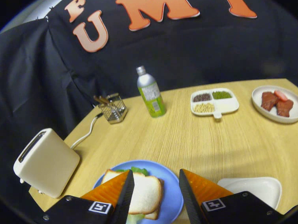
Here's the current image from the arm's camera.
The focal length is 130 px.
**What's the z-distance of the blue plate @ (173, 201) from the camera (cm)?**
17.8 cm from the camera.

**What's the z-distance of the leafy greens @ (138, 170) from the camera (cm)?**
25.7 cm from the camera.

**What's the z-distance of the spot at pixel (125, 186) from the camera (cm)?**
9.9 cm from the camera.

